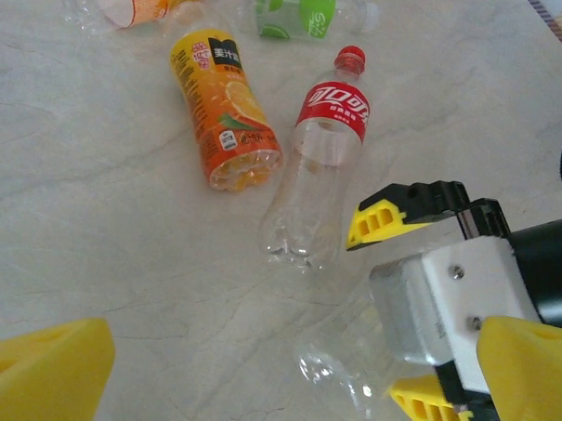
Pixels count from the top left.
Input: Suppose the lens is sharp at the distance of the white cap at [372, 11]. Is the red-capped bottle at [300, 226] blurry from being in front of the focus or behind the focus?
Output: in front of the focus
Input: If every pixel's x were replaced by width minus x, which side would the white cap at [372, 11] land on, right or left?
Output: left
